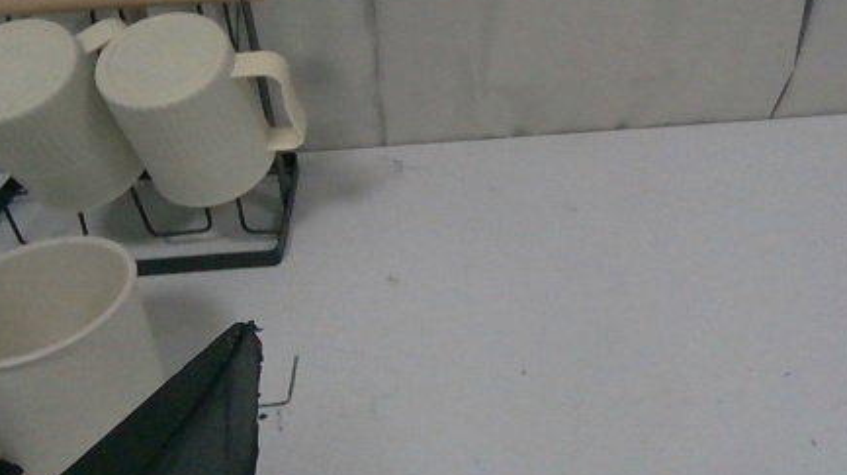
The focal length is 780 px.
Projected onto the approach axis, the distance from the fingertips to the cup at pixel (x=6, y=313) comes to 22.3 cm.
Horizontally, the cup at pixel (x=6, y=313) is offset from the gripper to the left.
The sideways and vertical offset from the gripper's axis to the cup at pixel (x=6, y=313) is 25.2 cm left and 19.9 cm down.
